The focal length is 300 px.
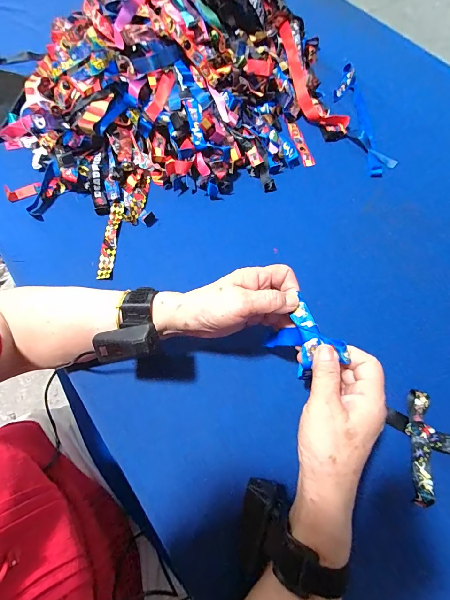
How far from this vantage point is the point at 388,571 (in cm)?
48.7

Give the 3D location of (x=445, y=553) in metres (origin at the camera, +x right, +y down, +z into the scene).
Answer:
(0.338, 0.389, 0.456)

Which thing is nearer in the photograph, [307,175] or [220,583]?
[220,583]

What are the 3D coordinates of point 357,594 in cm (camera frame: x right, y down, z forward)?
(22.2, 49.4, 49.8)

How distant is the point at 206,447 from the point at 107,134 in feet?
1.58

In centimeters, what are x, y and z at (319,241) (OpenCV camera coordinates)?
(15.6, -9.6, 48.9)

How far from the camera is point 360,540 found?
0.54 meters

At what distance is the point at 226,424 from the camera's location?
0.36 m

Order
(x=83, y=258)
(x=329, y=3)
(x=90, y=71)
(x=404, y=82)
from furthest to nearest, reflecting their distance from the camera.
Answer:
1. (x=329, y=3)
2. (x=404, y=82)
3. (x=90, y=71)
4. (x=83, y=258)

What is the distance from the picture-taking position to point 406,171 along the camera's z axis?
0.54 metres

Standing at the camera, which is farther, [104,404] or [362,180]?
[362,180]

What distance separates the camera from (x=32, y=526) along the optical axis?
8.97 inches

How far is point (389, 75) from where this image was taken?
0.65m

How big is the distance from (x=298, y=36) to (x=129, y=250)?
562 millimetres

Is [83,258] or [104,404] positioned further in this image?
[83,258]

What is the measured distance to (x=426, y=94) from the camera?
635 mm

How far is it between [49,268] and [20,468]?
28.1 cm

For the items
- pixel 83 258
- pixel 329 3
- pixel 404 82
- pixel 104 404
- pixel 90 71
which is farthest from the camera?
pixel 329 3

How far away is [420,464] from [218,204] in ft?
1.48

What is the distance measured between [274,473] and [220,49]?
2.139ft

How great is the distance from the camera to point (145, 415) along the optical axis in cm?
36.1

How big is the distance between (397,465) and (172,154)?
1.815ft

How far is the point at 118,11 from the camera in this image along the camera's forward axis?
497mm
